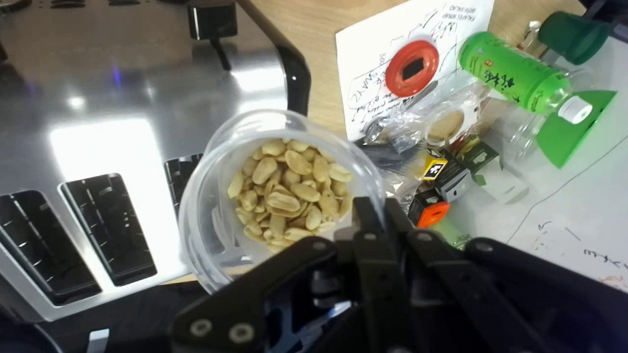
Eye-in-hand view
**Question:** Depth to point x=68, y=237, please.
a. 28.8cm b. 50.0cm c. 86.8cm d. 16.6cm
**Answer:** a

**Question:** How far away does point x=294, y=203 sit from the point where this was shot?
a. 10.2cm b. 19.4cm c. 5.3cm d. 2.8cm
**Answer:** b

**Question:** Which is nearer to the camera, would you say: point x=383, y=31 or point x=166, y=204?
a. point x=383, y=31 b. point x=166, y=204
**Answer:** b

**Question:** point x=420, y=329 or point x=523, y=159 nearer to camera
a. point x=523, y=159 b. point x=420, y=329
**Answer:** b

